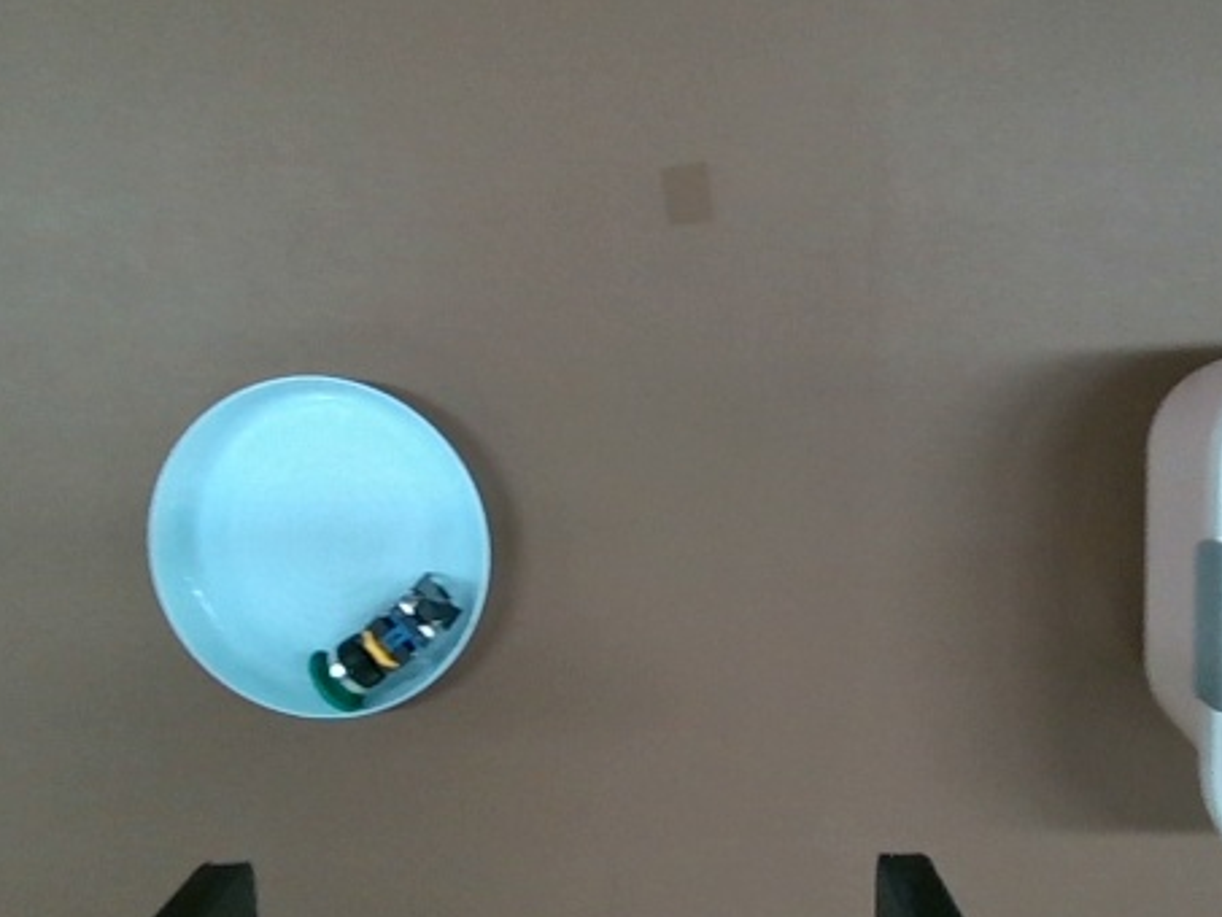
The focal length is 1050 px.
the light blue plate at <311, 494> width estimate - 18.7 cm
